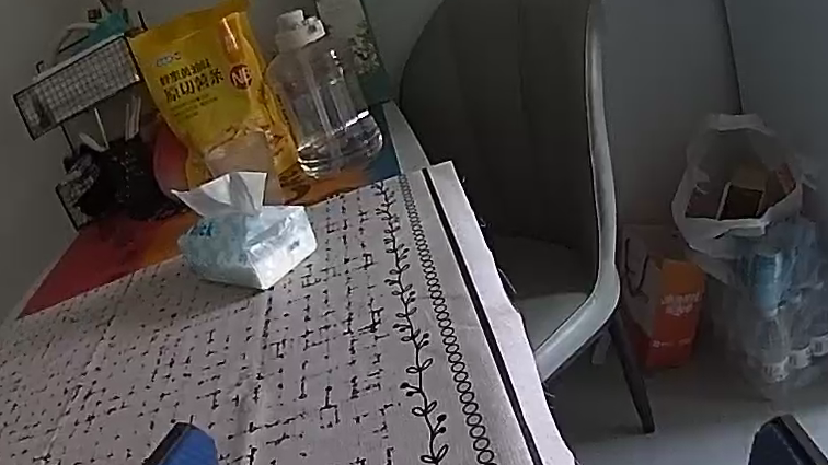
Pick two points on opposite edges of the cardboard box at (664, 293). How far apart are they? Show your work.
Physical size ~ 30.9 cm
Endpoints: (664, 228), (664, 368)
Size in pixels = 368 - 228 = 140 px
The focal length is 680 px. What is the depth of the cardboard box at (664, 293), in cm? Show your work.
Distance from the camera = focal length * physical size / size in pixels = 680 * 30.9 / 140 = 150.1 cm
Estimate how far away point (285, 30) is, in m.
0.857
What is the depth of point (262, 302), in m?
0.643
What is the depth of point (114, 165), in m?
1.066
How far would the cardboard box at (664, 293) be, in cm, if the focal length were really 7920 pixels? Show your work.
Distance from the camera = focal length * physical size / size in pixels = 7920 * 30.9 / 140 = 1748.1 cm
